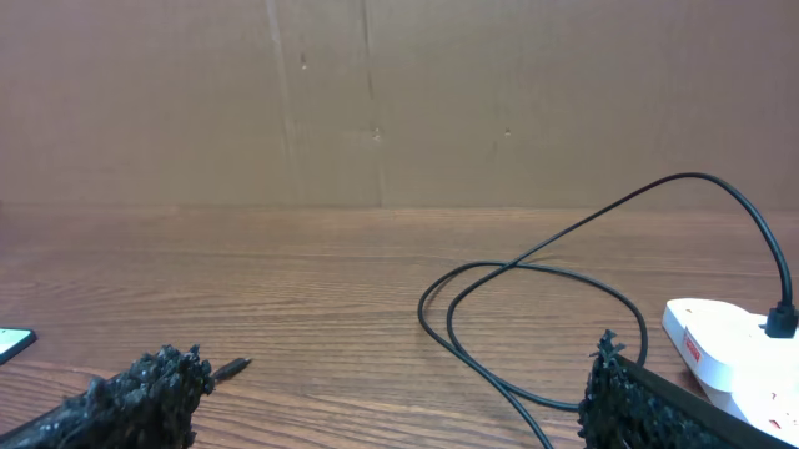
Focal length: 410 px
[INFO] the power strip located at [742, 362] lateral side vs the fingertips: right
[INFO] the plug located at [780, 312] side relative to gripper (left/right): right
[INFO] fingers to the power strip located at [742, 362] forward along the tool axis (centimetres): 12
[INFO] TCP approach distance the plug located at [780, 312] (centimetres): 14
